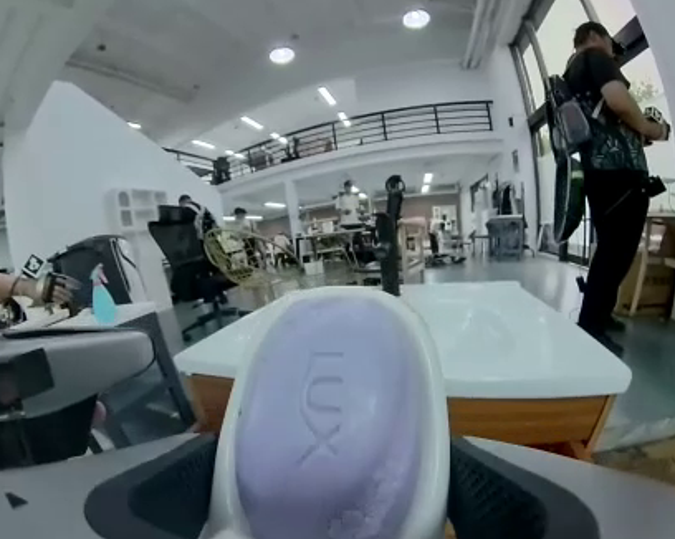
depth of point 341,128
[feet] Roughly is fine. Number only.

20

What's the camera depth reading for point 540,156? [feet] Roughly is fine. Number only.

13

Would you say point 379,147 is behind point 157,174, depth-wise, from the camera's view? Write 1 for yes and 0 for no.

1

what's the real distance point 540,156 to point 336,139
[feet] Roughly is fine. Number only.

14

Give me the depth of point 336,139. [feet] Roughly is fine. Number only.

20

Which is the more distant of point 384,280 and point 148,265?

point 148,265

